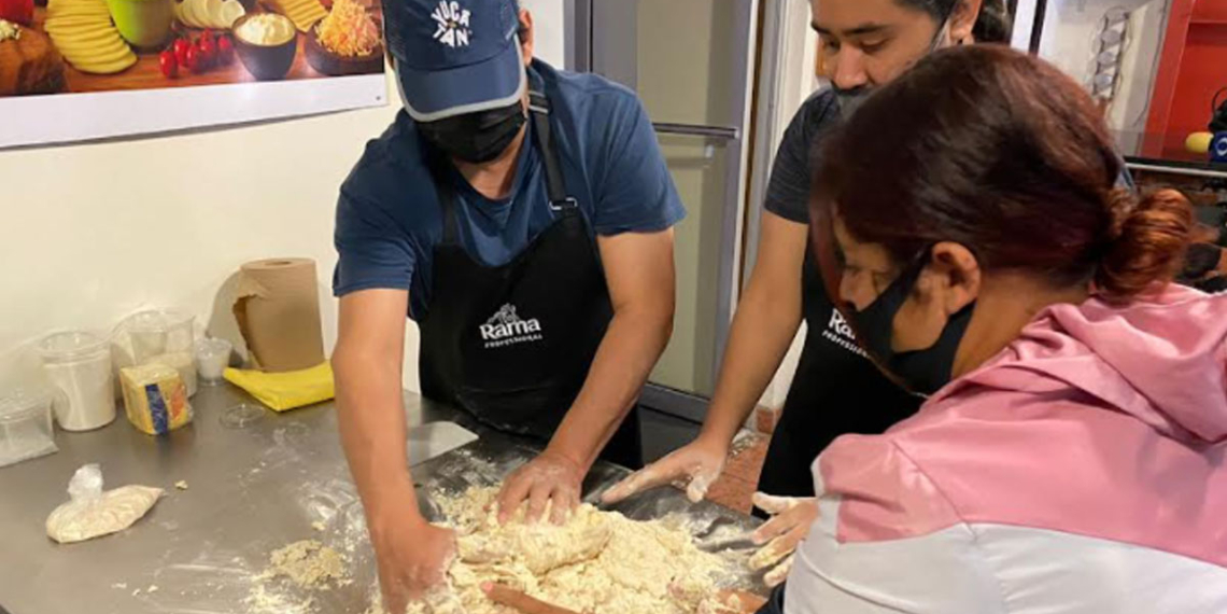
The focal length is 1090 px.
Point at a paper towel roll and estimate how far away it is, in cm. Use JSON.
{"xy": [280, 314], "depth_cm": 208.6}
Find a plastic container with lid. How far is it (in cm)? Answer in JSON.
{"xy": [80, 379], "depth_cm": 185.4}
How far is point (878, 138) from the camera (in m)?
1.04
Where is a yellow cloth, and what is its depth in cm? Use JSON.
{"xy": [286, 386], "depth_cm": 200.7}
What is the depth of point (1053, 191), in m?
1.01
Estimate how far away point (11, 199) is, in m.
1.83
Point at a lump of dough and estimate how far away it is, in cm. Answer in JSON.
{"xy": [539, 542], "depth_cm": 148.3}
